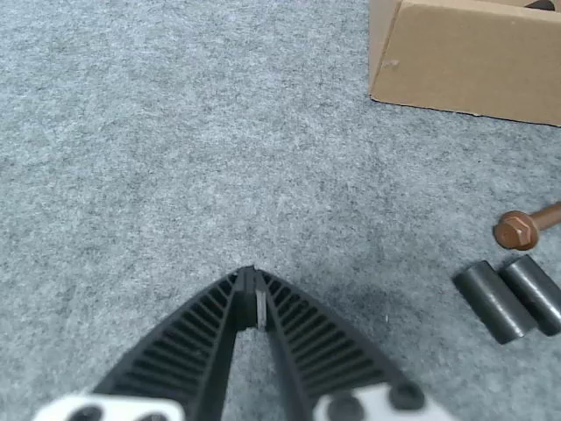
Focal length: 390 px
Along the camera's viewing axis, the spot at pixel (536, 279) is 17.9 cm out.
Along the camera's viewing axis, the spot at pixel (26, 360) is 16.5 cm out.
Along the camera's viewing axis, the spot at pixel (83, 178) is 21.1 cm out.
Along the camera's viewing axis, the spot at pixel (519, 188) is 22.4 cm out.
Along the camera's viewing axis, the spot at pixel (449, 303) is 18.8 cm out.
